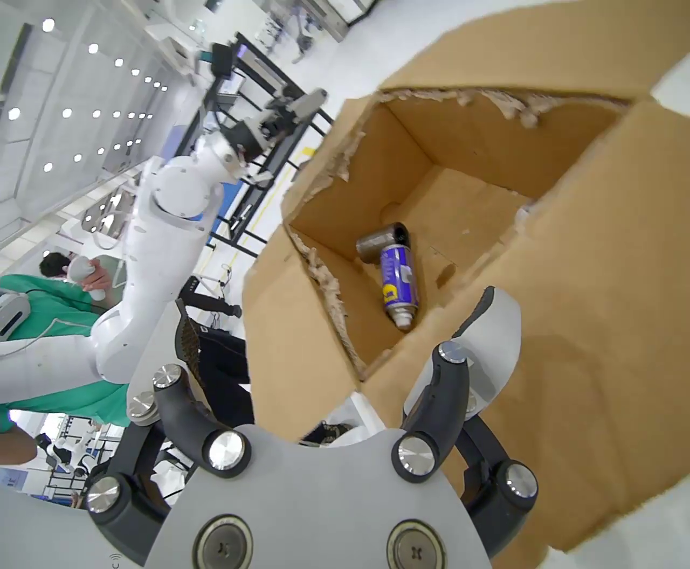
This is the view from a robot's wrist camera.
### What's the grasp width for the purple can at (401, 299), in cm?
Just about 4.7 centimetres.

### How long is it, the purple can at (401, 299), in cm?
I'd say 11.8 centimetres.

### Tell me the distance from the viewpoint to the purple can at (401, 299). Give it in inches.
That's 13.3 inches.

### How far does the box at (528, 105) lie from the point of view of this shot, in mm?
Around 172 millimetres.

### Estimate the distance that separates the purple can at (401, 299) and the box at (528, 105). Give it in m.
Just about 0.231 metres.

